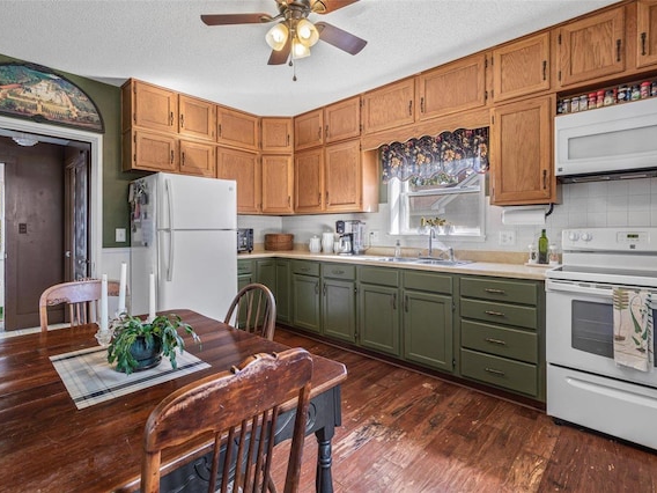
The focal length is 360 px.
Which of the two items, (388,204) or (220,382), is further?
(388,204)

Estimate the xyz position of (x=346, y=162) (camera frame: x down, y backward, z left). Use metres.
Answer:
(-0.89, -3.79, -0.19)

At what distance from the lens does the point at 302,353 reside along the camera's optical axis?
0.78m

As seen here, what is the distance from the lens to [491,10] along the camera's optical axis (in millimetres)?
2282

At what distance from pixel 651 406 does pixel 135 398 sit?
8.03 feet

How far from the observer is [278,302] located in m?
4.11

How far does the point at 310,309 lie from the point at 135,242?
1869 millimetres

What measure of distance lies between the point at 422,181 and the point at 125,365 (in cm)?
311

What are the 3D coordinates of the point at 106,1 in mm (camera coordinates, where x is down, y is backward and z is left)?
(-1471, -2102, 1333)

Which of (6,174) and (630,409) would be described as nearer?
(630,409)

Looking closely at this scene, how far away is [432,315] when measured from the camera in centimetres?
281

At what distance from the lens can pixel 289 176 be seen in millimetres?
4344

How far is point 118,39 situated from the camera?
8.31ft

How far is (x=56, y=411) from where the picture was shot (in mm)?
905

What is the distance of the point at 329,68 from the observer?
302 cm

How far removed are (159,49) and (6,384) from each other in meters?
2.52

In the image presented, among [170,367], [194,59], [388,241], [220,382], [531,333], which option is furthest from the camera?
[388,241]

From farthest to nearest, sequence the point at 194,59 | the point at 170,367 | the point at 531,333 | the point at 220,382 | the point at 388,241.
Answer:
the point at 388,241
the point at 194,59
the point at 531,333
the point at 170,367
the point at 220,382

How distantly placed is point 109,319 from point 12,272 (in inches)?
143

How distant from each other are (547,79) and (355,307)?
7.55ft

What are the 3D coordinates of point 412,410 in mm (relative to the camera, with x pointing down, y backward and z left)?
(1077, -2351, -550)

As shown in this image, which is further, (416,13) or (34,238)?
(34,238)

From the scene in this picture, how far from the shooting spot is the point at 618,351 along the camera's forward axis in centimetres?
197
